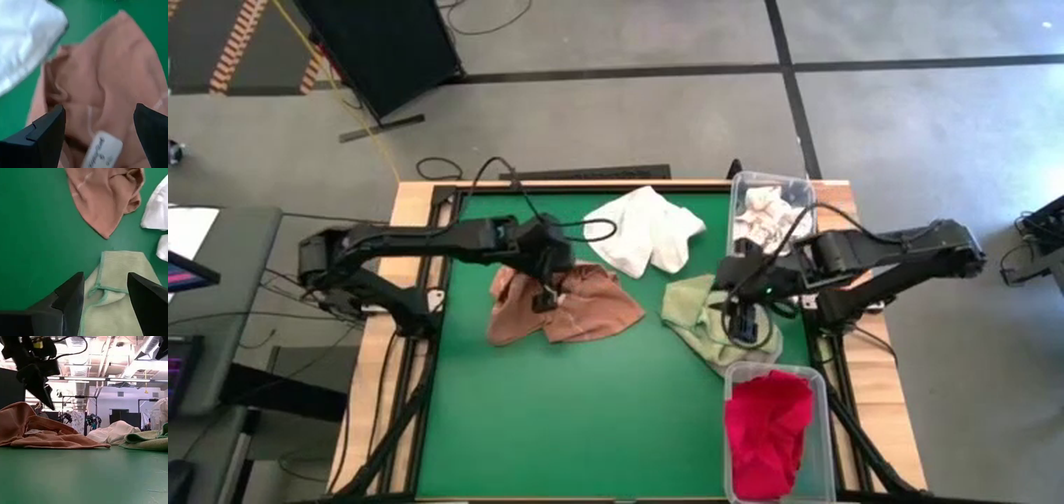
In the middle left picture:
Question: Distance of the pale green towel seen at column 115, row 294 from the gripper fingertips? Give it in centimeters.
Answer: 17.1 cm

